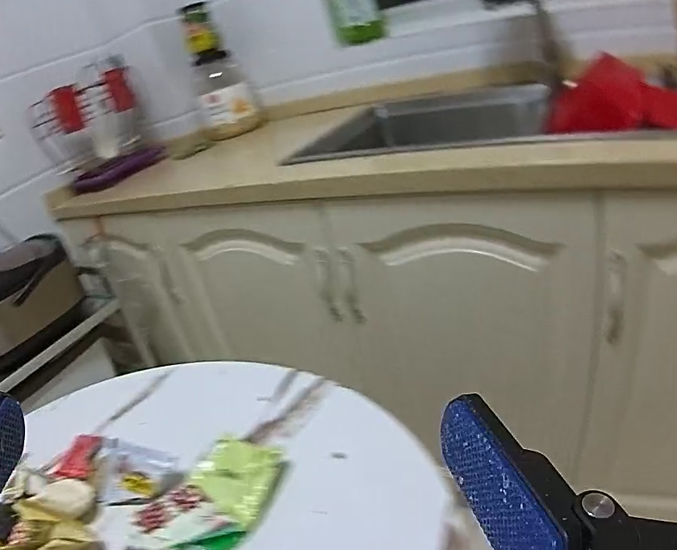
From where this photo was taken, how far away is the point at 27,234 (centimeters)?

approx. 114 cm

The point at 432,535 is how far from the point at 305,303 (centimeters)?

approx. 65 cm

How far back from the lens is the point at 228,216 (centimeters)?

approx. 90 cm

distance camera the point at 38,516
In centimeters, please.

approx. 32 cm

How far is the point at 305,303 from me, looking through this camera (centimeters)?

approx. 93 cm

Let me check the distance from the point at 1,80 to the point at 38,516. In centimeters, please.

approx. 121 cm

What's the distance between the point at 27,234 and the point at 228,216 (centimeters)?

approx. 67 cm

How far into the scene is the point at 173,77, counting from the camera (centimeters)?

approx. 127 cm

